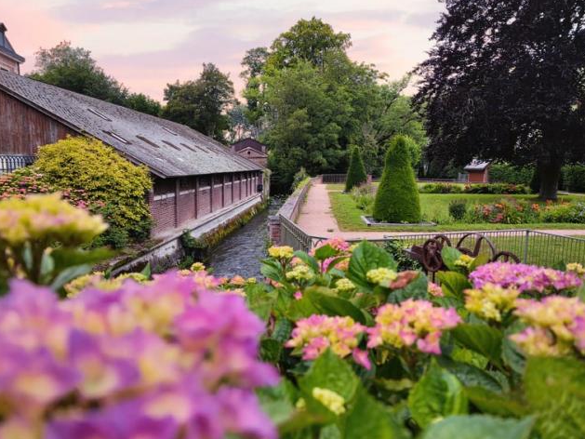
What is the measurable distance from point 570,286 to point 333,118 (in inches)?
1748

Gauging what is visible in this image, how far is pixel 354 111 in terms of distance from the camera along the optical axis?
151 ft

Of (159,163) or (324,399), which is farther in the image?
(159,163)

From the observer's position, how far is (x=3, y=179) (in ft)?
37.8

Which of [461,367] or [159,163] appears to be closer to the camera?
[461,367]

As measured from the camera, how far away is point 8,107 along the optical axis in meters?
15.8

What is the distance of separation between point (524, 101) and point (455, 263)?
75.7ft

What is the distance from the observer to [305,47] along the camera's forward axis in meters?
55.3

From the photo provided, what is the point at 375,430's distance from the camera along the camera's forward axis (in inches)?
29.8

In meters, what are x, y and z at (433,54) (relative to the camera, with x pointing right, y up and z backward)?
(8.70, 10.16, -26.14)

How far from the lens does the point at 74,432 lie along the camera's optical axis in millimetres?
399

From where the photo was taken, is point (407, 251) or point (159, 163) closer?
point (407, 251)

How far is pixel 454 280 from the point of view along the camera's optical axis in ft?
5.71

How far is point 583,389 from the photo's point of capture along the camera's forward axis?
80 centimetres

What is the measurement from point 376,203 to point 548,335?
16252 millimetres

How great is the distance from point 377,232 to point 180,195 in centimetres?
834

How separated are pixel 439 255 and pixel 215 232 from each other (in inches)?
660

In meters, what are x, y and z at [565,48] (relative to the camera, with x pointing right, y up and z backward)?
(13.50, 8.46, -21.03)

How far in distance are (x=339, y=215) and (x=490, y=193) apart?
1844 centimetres

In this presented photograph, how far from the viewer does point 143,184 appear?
13.9 metres

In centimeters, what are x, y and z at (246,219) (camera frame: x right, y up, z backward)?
(-295, -3, -2753)

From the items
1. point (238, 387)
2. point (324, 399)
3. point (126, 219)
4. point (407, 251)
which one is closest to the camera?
point (238, 387)

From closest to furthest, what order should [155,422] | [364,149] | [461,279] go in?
[155,422] < [461,279] < [364,149]
